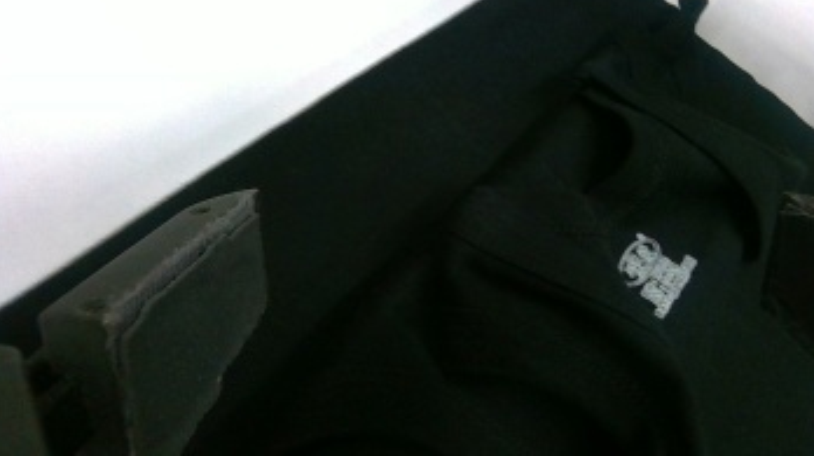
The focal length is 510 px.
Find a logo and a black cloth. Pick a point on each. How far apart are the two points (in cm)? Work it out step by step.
Logo: pixel (658, 274), depth ≈ 20.1 cm
Black cloth: pixel (419, 176), depth ≈ 18.5 cm
Difference across the image ≈ 10.1 cm
Depth difference = 20.1 − 18.5 = 1.6 cm
Total distance = √(difference across the image² + depth difference²) = √(10.1² + 1.6²) = 10.2 cm
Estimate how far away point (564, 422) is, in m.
0.156
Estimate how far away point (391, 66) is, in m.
0.207
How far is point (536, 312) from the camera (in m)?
0.171
